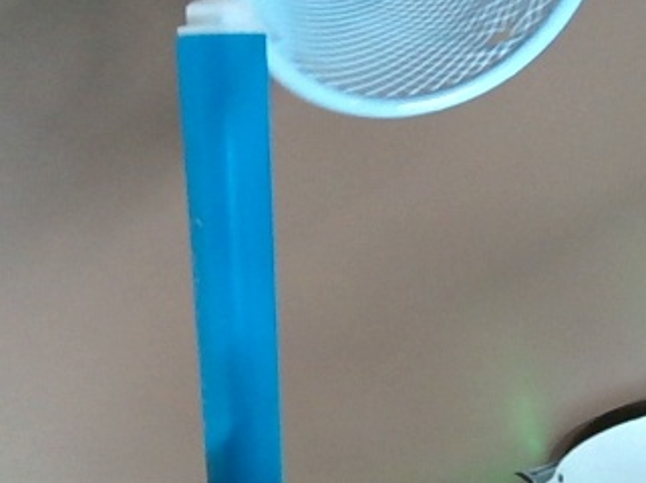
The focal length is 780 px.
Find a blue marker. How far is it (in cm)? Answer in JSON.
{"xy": [224, 87], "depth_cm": 12.1}
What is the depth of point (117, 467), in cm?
55.7
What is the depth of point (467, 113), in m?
0.34
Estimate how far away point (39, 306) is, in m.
0.41
